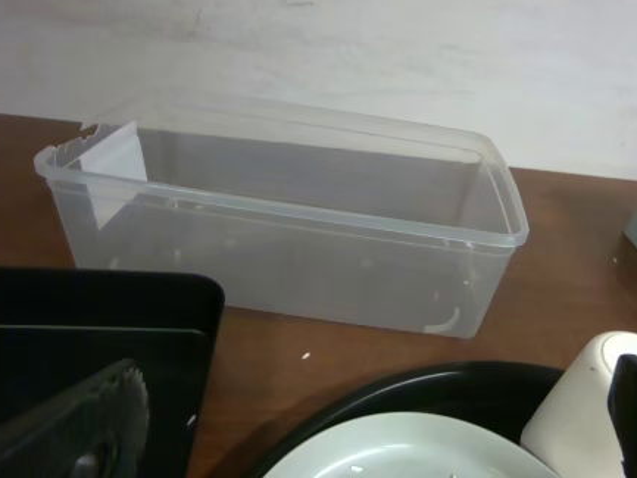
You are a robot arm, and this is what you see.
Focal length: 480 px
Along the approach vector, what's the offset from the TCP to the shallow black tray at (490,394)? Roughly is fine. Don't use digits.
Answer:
fifteen centimetres
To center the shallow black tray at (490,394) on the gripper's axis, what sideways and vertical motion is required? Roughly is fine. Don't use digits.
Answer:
seven centimetres right, then sixteen centimetres down
